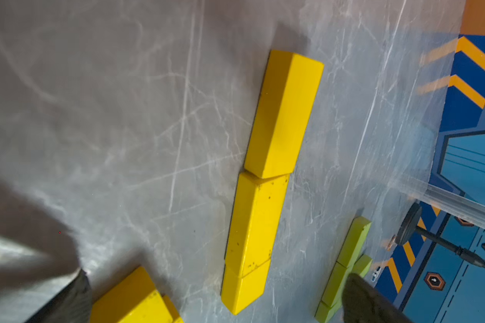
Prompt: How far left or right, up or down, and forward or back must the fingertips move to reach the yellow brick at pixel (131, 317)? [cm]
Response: 3.6 cm to the left, 1.9 cm down and 0.2 cm forward.

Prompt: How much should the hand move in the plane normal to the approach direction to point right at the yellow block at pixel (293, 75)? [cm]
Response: 3.5 cm to the right and 6.0 cm up.

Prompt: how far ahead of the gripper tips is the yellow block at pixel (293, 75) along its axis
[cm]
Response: 6.0 cm.

